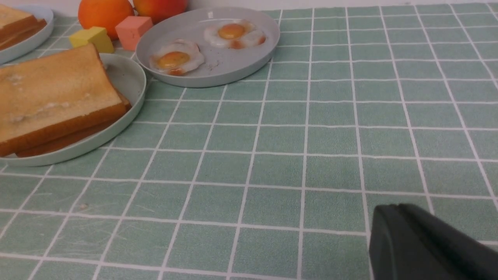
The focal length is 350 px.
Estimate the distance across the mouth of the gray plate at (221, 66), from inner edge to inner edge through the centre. 7 inches
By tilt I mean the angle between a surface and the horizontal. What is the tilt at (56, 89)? 12°
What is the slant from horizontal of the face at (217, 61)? 1°
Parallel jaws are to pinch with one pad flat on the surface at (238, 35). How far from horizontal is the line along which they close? 84°
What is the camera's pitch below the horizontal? 42°
